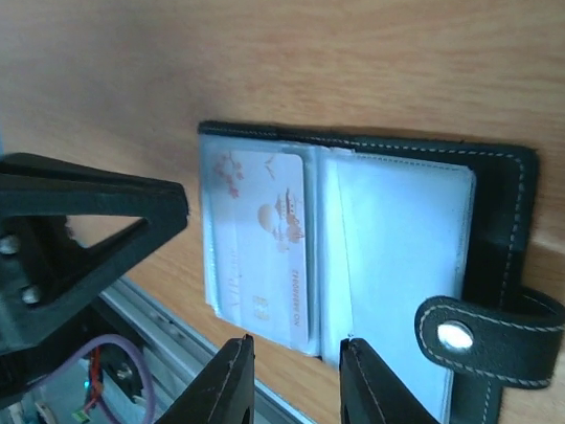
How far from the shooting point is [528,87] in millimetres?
108

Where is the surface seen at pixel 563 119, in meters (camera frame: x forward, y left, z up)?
(0.104, -0.073, 0.024)

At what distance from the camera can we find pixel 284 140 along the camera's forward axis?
16.8 cm

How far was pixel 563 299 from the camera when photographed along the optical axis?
0.373 feet

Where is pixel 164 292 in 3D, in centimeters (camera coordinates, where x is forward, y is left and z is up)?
(29.1, 8.2, -5.7)

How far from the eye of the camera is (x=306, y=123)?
0.543 feet

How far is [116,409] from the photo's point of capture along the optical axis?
413mm

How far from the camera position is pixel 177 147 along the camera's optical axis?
0.774ft

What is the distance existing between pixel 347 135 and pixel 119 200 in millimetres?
90

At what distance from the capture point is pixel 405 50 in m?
0.13

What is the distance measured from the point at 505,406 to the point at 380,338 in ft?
0.15

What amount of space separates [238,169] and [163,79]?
3.42 inches

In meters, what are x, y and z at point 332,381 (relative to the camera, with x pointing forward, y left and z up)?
(0.190, -0.023, -0.079)

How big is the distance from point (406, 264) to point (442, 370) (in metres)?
0.04

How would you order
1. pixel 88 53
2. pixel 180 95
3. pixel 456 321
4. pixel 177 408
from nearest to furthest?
pixel 177 408
pixel 456 321
pixel 180 95
pixel 88 53

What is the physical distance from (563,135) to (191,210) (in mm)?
186

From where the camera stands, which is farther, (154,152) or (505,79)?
(154,152)

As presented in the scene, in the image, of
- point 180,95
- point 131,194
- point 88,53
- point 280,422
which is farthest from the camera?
point 88,53

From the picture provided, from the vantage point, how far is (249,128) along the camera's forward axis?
18.5 centimetres

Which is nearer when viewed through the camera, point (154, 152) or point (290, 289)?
point (290, 289)

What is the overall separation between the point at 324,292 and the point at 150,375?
0.23 meters

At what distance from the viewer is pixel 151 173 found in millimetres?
264

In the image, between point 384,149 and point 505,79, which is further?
point 384,149
